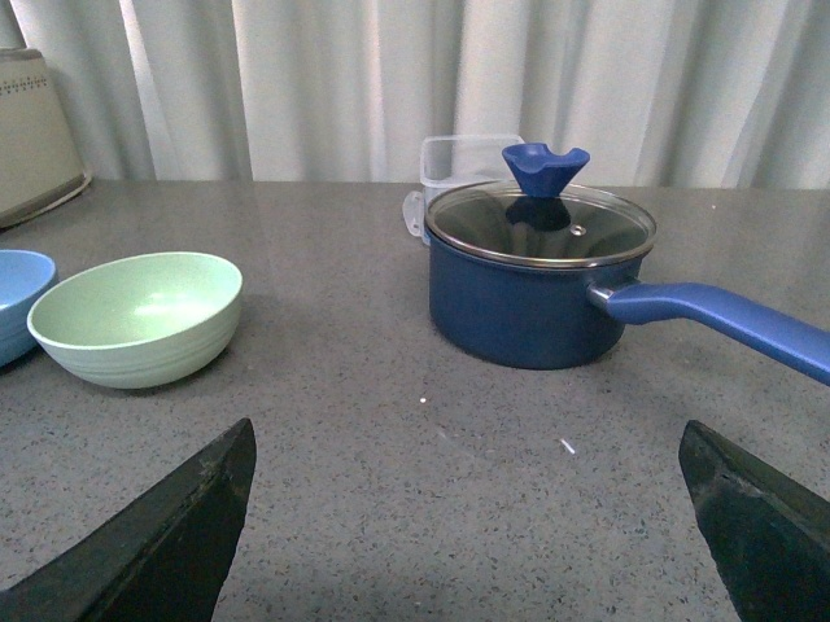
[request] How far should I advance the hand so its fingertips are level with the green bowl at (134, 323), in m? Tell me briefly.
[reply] 0.271 m in the pointing direction.
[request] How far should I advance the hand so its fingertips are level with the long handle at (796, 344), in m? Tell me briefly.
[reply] 0.124 m in the pointing direction.
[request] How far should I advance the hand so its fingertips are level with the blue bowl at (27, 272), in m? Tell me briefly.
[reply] 0.293 m in the pointing direction.
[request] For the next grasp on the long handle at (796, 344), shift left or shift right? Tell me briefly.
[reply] The long handle at (796, 344)? right.
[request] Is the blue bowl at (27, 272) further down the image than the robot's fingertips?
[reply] No.
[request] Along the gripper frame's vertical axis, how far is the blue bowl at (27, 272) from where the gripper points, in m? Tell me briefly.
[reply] It's 0.103 m down.
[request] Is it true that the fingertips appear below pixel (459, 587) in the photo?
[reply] No.
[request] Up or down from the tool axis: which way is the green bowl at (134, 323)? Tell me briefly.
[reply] It's down in the gripper's frame.
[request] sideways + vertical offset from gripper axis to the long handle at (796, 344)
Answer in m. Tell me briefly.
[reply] Go 0.168 m right and 0.059 m down.
